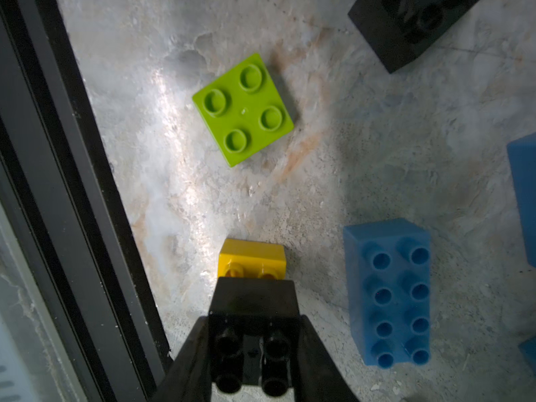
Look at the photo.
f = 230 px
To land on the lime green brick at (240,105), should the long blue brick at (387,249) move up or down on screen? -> Up
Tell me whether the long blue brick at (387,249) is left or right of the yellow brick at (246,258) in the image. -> Right
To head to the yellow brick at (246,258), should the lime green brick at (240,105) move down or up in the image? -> Down
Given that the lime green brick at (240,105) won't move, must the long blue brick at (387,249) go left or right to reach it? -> Left
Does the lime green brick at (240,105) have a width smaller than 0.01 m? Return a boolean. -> False
